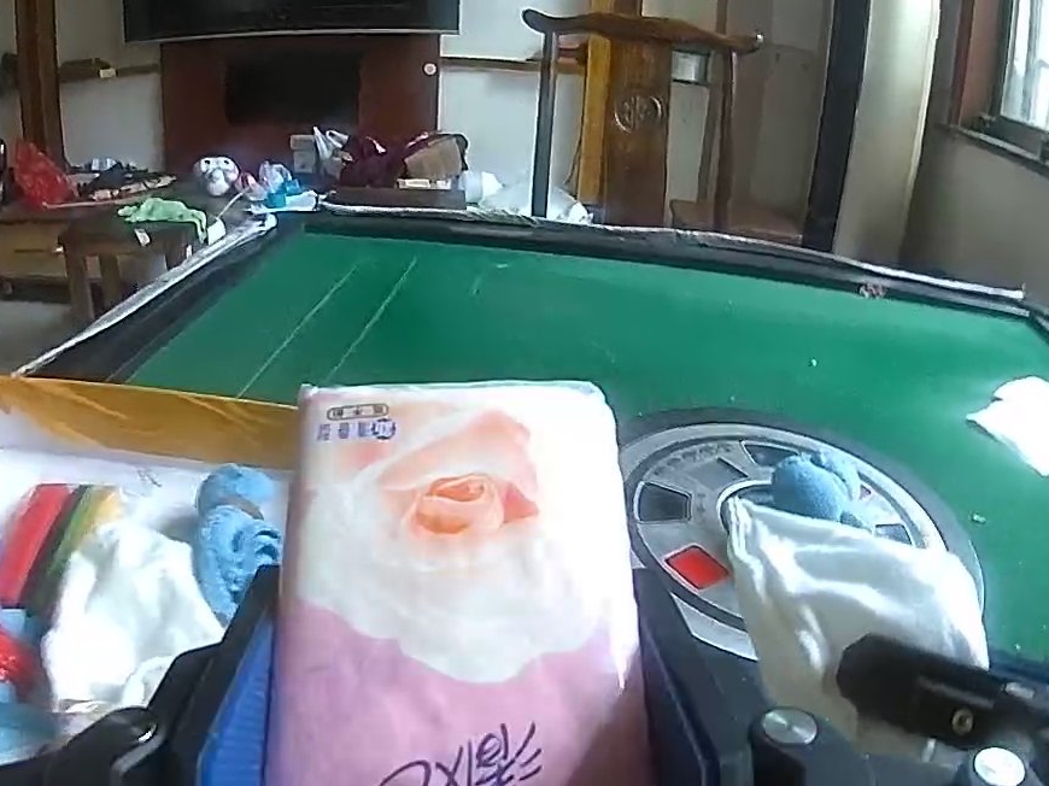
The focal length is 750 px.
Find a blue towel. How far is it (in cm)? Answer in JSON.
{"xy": [235, 541], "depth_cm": 26.9}
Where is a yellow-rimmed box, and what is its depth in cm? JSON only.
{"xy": [0, 432], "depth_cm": 33.6}
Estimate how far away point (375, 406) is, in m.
0.12
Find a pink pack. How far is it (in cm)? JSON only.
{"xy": [456, 667], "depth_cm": 9.4}
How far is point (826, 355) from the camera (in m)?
0.51
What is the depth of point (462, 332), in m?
0.52
